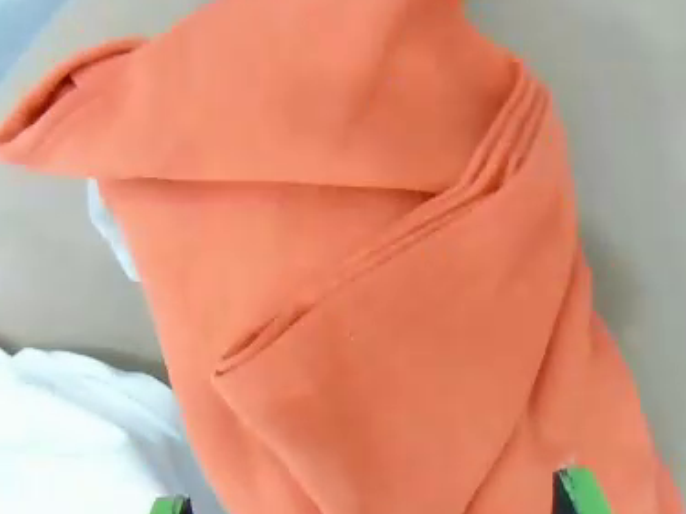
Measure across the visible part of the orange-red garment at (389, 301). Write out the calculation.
Actual size ≈ 15.7 cm
Edges: (184, 410), (575, 203)
Size in the image = √((575 − 184)² + (410 − 203)²) = 442 px
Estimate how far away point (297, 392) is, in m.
0.21
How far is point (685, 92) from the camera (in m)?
0.24
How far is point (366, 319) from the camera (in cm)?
20.5
